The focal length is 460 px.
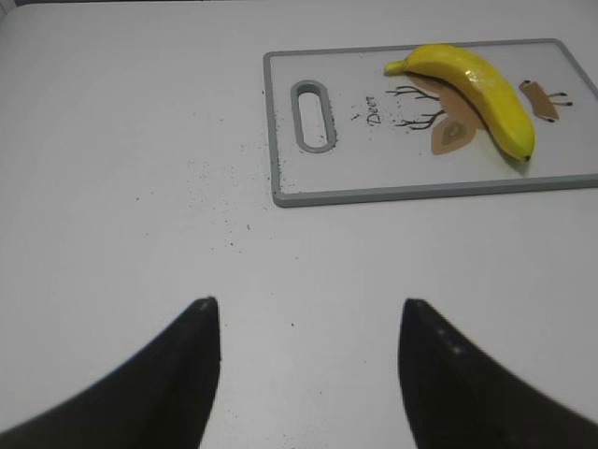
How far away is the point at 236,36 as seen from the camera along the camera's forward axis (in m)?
0.576

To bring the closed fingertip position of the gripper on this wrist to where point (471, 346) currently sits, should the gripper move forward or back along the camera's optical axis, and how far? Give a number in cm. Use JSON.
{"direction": "back", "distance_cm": 2.7}

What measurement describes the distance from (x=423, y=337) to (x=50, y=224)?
0.399 m

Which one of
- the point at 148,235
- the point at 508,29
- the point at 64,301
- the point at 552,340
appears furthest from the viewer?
the point at 508,29

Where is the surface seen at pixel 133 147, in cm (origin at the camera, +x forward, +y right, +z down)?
(46.5, -17.0, -6.4)

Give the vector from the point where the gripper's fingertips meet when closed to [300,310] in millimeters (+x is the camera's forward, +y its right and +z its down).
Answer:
(235, -3, 44)

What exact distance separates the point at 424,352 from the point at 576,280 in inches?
12.84

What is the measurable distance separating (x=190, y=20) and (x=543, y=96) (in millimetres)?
435

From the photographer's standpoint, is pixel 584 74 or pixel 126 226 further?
pixel 584 74

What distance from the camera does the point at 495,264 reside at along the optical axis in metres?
0.374

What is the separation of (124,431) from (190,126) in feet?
1.454

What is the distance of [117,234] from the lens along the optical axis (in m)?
0.402

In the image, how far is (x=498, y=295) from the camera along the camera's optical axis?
0.357 metres

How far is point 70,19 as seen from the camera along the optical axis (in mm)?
611

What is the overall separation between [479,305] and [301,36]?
0.389 m

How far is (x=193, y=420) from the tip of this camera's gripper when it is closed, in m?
0.036

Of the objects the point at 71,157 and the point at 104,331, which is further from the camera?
the point at 71,157

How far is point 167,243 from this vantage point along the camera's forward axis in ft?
1.295

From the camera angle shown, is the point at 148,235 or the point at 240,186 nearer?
the point at 148,235

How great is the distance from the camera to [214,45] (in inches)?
22.31

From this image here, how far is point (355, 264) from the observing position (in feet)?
1.239

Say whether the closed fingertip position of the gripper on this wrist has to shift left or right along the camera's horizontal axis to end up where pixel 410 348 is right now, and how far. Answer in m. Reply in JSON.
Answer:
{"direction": "right", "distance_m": 0.023}

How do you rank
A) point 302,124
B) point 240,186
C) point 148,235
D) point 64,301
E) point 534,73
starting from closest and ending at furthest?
point 64,301, point 148,235, point 240,186, point 302,124, point 534,73

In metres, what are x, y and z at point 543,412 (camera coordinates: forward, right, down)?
(0.071, 0.037, 0.031)

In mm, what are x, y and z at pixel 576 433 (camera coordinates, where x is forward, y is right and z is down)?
(64, 38, 31)

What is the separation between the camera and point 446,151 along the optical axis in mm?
445
